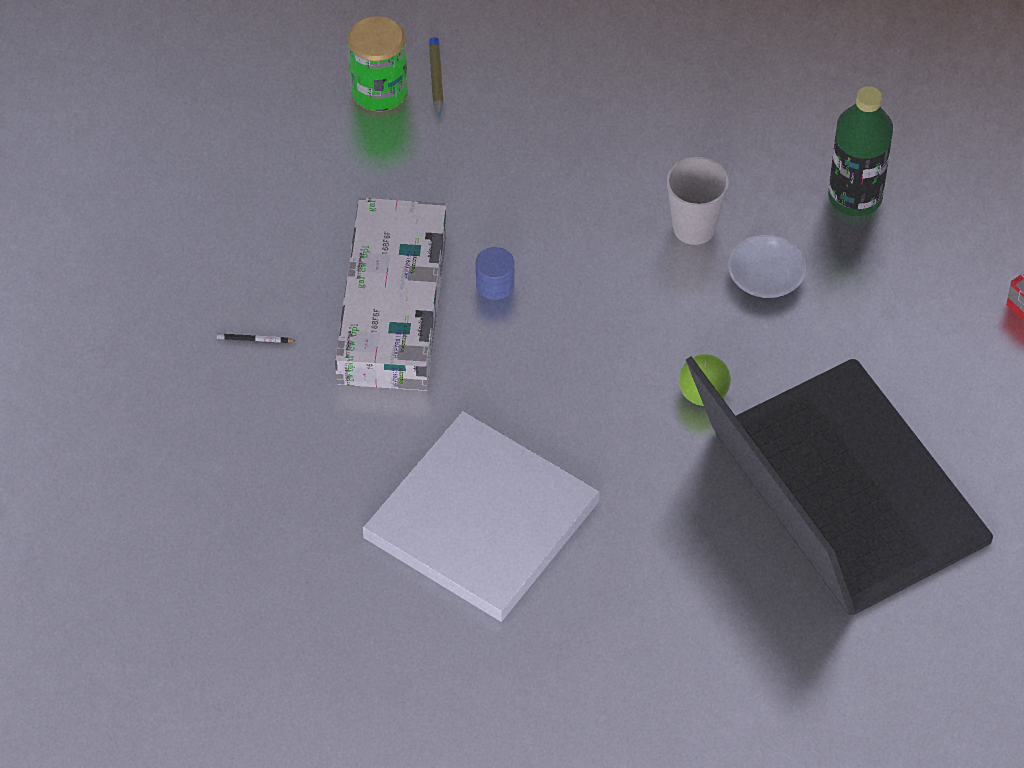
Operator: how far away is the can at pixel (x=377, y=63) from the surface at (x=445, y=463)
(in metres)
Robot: 0.57
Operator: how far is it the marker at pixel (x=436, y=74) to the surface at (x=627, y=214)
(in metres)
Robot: 0.33
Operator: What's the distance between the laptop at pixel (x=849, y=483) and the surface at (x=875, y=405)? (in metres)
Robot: 0.12
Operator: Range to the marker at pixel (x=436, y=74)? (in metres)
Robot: 4.10
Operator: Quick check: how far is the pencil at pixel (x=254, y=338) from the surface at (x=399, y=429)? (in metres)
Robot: 0.22
